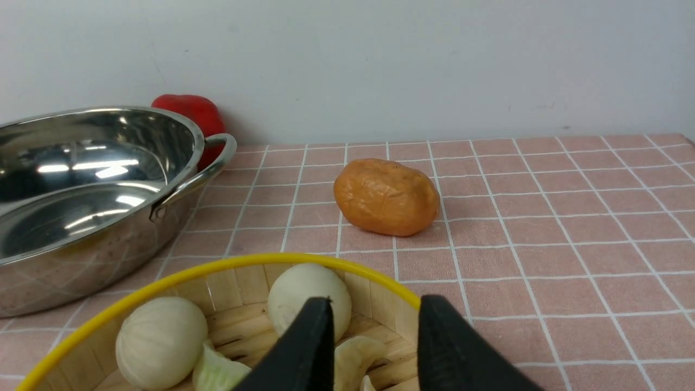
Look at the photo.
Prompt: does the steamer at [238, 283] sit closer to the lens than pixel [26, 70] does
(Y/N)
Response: Y

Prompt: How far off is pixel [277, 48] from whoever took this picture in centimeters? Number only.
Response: 54.2

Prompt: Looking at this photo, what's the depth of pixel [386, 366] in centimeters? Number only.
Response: 28.9

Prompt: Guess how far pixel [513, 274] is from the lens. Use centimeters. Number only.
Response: 37.3

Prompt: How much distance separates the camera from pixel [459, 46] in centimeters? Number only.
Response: 52.8

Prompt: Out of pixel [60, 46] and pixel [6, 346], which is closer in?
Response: pixel [6, 346]

